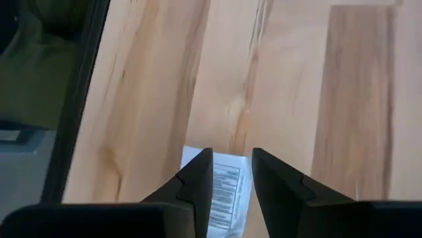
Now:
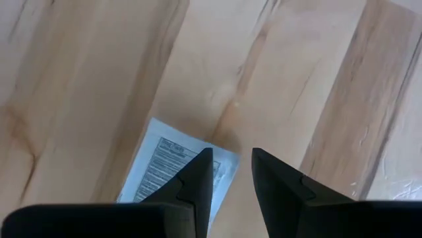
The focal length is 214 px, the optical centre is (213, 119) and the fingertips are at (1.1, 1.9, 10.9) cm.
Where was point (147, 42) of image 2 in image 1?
[178, 83]
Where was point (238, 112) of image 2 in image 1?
[250, 118]
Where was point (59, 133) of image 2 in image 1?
[133, 158]
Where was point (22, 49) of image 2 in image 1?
[109, 109]
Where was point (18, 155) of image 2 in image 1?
[111, 176]
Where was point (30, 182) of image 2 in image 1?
[118, 197]
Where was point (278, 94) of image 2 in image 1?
[278, 96]
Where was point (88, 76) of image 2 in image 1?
[146, 117]
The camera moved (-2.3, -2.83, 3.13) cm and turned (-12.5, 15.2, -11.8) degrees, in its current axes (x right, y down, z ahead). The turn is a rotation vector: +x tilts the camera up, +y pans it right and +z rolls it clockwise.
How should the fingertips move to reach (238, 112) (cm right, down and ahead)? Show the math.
Same point in image 1: (250, 118)
Lens distortion: small
Without the rotation = (250, 118) rotated by (12.5, -15.2, 11.8) degrees = (197, 73)
Shift in x = 197 − 238 = -41 px
Pixels from centre = 197 − 213 = -16 px
Depth = (focal length × move right − pixels from centre × move ahead) ÷ shift = (214 × (-2.3) − (-16) × 3.13) ÷ (-41) = (-492.2 − (-50.08)) ÷ (-41) = -442.12 ÷ (-41) = 10.8 cm
Right of the camera = (x − centre x) × depth ÷ focal length = (238 − 213) × 10.8 ÷ 214 = 1.3 cm
Down from the camera = (y − centre y) × depth ÷ focal length = (112 − 119) × 10.8 ÷ 214 = -0.4 cm
Offset = (right, down, depth) − fingertips = (1.3, -0.4, 10.8) − (1.1, 1.9, 10.9) = (0.2, -2.3, -0.1) cm
Between the fingers? no
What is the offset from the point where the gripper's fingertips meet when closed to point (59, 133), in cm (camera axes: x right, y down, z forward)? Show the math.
Same point in image 1: (133, 158)
Lens distortion: small
Without the rotation = (133, 158) rotated by (12.5, -15.2, 11.8) degrees = (58, 87)
Shift in y = 87 − 133 = -46 px
Pixels from centre = 87 − 119 = -32 px
Depth = (focal length × move down − pixels from centre × move ahead) ÷ shift = (214 × (-2.83) − (-32) × 3.13) ÷ (-46) = (-605.62 − (-100.16)) ÷ (-46) = -505.46 ÷ (-46) = 11.0 cm
Right of the camera ≈ -8.1 cm
Down from the camera ≈ 0.7 cm
Offset = (right, down, depth) − fingertips = (-8.1, 0.7, 11.0) − (1.1, 1.9, 10.9) = (-9.2, -1.2, 0.1) cm
Between the fingers? no
